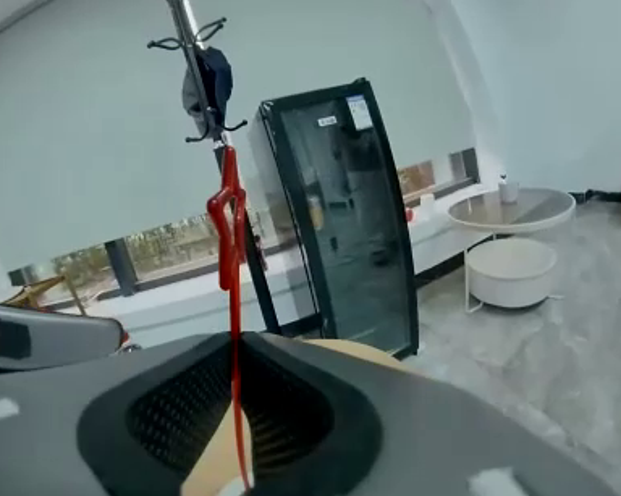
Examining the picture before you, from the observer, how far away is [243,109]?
1.053 metres

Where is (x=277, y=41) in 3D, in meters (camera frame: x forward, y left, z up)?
(1.019, 0.111, 1.091)

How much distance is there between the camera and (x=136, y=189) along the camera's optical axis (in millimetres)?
977

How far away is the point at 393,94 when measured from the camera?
128.1cm

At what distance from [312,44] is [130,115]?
1068 mm

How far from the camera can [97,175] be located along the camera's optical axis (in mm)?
888

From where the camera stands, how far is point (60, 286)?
1.034 m

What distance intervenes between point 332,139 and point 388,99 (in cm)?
89.4

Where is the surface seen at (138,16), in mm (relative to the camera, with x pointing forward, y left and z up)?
(735, 856, 1268)

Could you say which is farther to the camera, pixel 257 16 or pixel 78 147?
pixel 257 16

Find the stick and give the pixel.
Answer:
[235, 304]

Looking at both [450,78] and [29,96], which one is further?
[450,78]

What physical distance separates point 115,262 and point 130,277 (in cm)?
12.1

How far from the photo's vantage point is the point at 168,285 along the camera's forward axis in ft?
3.879

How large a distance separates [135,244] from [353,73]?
1582mm

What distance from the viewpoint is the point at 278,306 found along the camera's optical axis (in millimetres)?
1134

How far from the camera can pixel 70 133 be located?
77.6 centimetres
